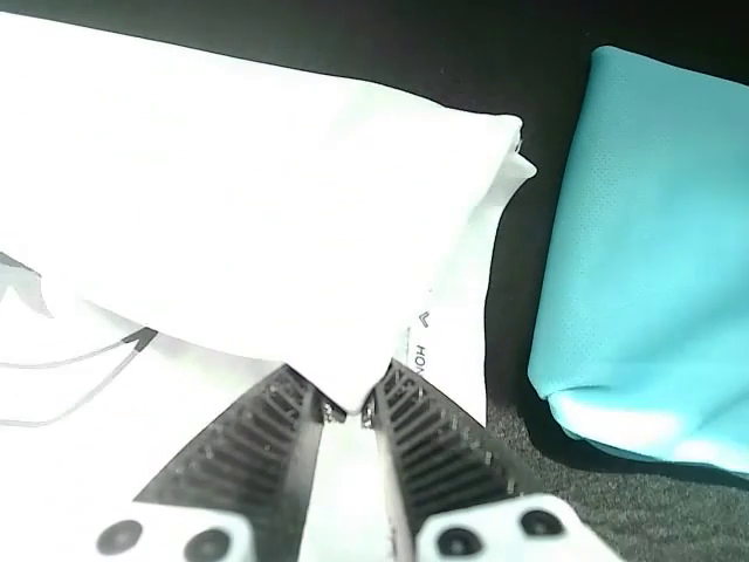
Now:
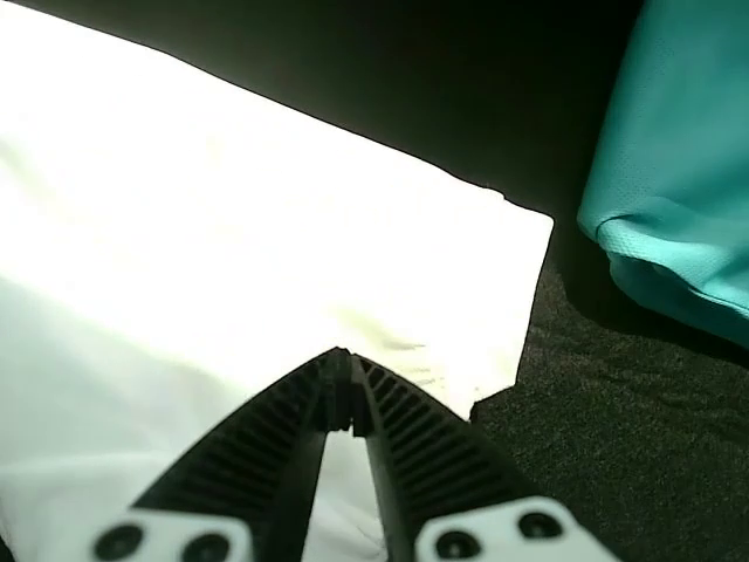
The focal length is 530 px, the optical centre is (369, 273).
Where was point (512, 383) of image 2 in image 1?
hidden
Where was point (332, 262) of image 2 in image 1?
hidden
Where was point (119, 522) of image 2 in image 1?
on the gripper
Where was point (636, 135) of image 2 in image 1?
[580, 288]
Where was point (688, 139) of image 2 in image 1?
[640, 286]
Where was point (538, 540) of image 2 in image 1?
on the gripper
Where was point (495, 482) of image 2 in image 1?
on the gripper
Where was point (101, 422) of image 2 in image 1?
out of view
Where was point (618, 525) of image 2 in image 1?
out of view
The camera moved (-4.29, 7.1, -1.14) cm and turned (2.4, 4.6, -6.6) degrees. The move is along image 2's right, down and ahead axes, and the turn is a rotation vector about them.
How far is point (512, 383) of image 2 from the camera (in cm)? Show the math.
In image 1: hidden, so can't triangulate
Depth: about 21.6 cm
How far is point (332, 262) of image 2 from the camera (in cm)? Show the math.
In image 1: hidden, so can't triangulate
Depth: about 20.4 cm
